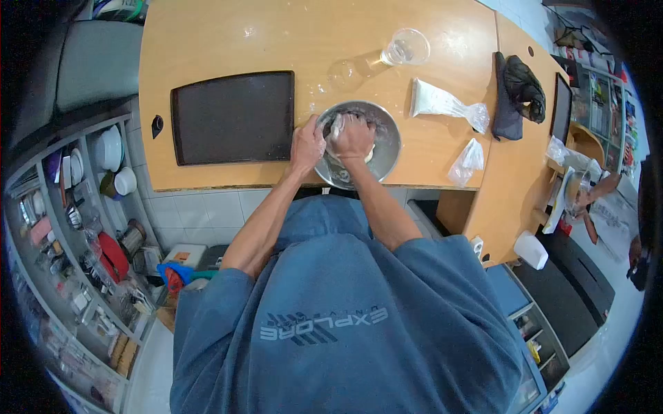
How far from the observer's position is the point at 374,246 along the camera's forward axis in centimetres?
35.3

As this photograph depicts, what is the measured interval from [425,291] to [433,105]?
46.4 cm

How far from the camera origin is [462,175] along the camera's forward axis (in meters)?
0.596

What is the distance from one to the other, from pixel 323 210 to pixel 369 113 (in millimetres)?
271

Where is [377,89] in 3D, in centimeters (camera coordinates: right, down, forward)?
(11.9, -31.2, 48.2)

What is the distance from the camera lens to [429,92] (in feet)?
1.465

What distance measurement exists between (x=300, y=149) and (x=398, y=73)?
34.5 centimetres

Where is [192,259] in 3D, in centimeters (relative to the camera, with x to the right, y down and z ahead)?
(-106.9, 39.0, 133.5)

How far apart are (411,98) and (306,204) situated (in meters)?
0.406

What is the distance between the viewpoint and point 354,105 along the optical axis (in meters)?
0.466

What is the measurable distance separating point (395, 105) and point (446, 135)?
0.195 metres

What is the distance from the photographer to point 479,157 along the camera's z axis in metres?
0.557

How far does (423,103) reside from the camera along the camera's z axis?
0.468 metres

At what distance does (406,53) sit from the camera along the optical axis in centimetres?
40.0

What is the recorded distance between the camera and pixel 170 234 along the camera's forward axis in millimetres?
1360

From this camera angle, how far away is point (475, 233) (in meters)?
0.763

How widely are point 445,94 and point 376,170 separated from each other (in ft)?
0.975

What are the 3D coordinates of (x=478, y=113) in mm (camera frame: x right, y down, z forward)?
(425, -276, 462)
